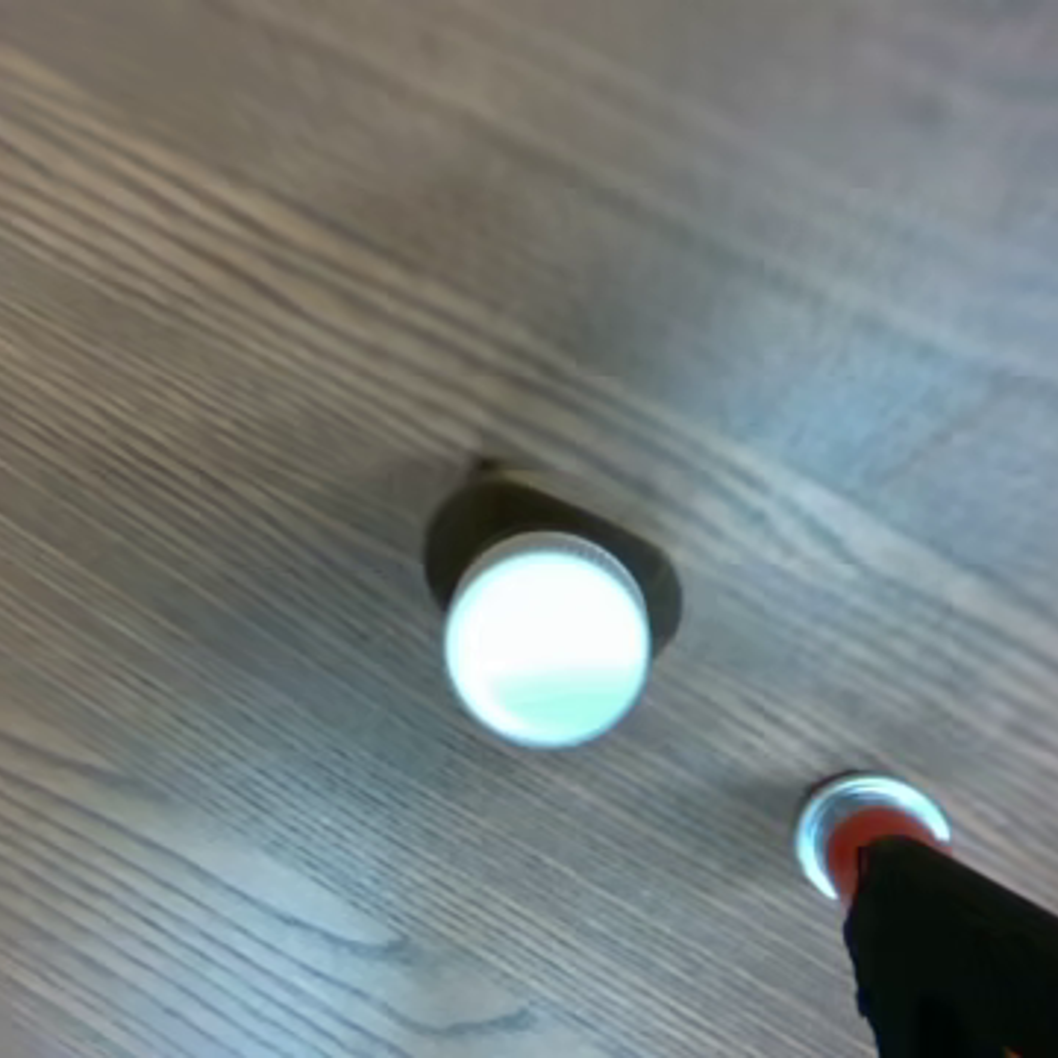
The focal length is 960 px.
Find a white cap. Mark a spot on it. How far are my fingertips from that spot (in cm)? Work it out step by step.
Where the fingertips would meet: pixel (382, 870), depth ≈ 9.5 cm
White cap: pixel (548, 618), depth ≈ 14.5 cm
Ahead = object depth - fingertip depth = 14.5 - 9.5 = 5.0 cm
Right of the fingertips ≈ 2.4 cm
Down from the fingertips ≈ -2.1 cm
Total distance = sqrt(ahead^2 + right^2 + down^2) = sqrt(5.0^2 + 2.4^2 + (-2.1)^2) = 5.9 cm
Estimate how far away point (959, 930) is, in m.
0.078
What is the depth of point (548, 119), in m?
0.233
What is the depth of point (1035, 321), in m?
0.219
